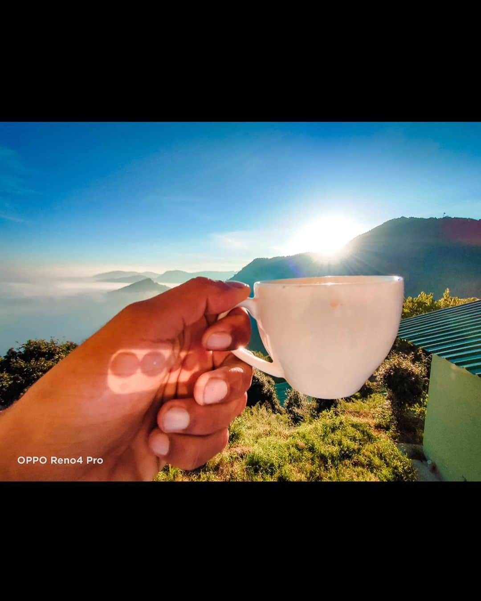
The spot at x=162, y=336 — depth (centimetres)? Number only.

28.1

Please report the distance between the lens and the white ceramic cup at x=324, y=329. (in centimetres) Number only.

16.3

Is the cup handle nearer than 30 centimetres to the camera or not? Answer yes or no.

Yes

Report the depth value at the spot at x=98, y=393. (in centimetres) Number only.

29.0

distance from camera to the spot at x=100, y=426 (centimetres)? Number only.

30.3

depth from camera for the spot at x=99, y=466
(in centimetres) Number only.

32.0

